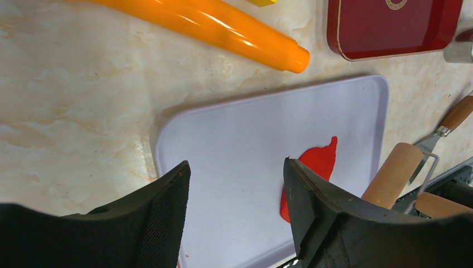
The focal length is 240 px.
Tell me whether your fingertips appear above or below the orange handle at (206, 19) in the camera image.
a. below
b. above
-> a
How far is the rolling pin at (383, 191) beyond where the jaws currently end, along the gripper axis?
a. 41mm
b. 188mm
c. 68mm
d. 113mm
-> a
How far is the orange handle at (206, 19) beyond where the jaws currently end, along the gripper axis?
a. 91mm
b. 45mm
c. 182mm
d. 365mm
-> a
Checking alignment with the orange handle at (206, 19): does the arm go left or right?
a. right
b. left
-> b
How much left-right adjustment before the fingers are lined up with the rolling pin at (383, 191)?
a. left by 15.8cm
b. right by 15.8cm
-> b
